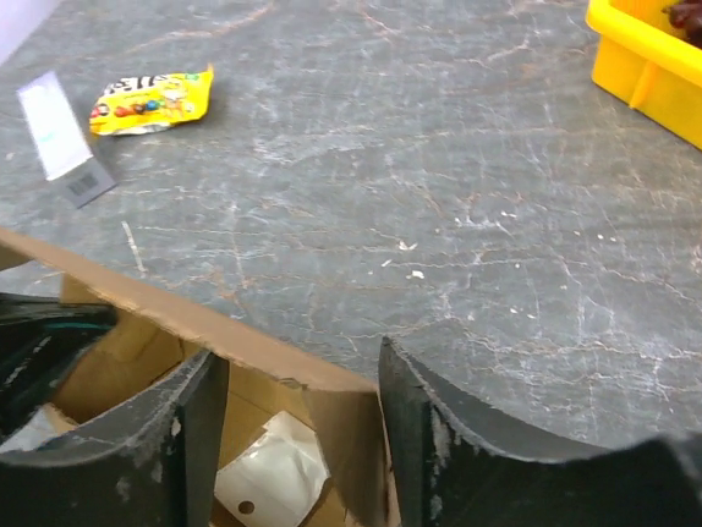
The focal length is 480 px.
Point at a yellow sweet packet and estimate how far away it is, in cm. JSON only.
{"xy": [144, 104], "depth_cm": 44.7}
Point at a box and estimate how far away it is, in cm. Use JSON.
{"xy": [652, 70], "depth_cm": 30.3}
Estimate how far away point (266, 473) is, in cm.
25.8
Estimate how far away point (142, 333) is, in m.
0.286
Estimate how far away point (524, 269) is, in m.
0.305
